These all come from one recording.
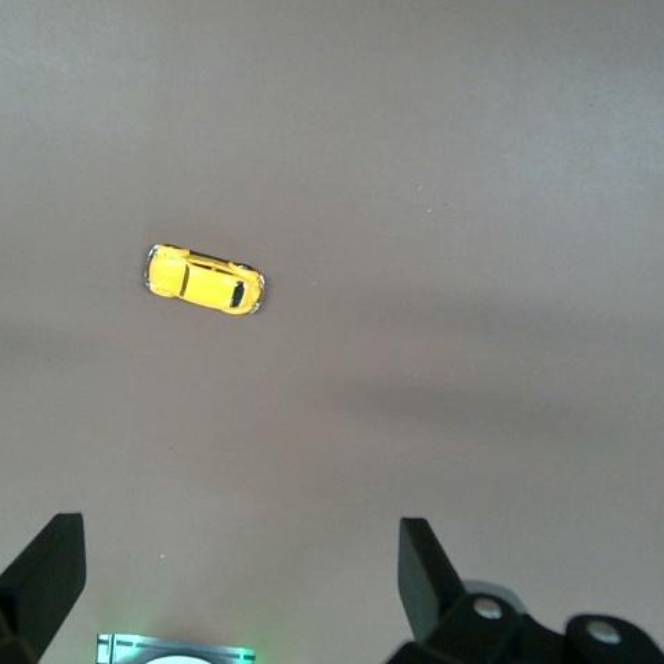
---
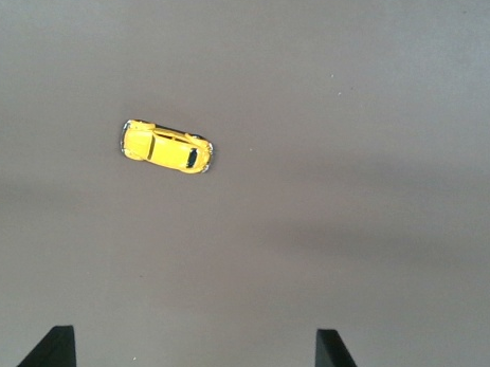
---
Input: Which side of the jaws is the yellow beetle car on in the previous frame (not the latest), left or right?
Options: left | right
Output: left
